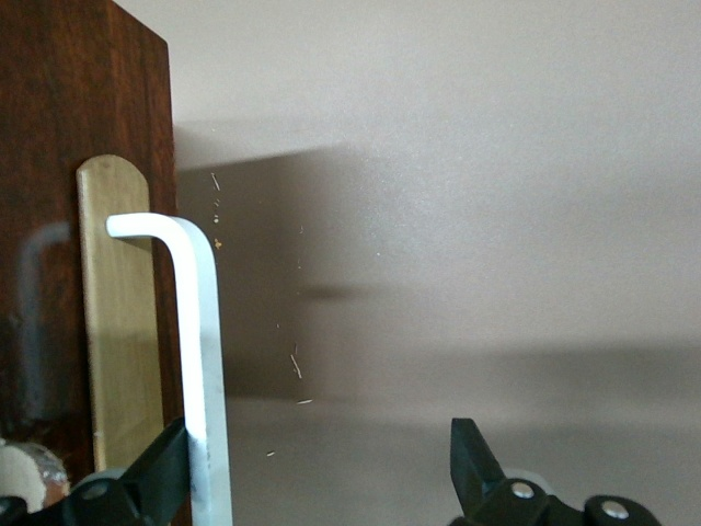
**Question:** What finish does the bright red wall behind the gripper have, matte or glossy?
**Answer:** Grey

**Question:** Farther one, the handle bar at (203, 330) or the point at (269, 198)? Reply in plain English.
**Answer:** The point at (269, 198) is further.

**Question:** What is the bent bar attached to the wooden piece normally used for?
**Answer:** It looks like a handle, which is gripped to pull something open or closed.

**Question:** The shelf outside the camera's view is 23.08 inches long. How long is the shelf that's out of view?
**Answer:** The shelf is 23.08 inches long.

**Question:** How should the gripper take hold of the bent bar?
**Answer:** Close the fingers around the long straight part of the bar and pull gently and steadily.

**Question:** From this vantage point, how far off is the point at (4, 355)? Reply in plain English.
**Answer:** Approximately 12.0 centimeters.

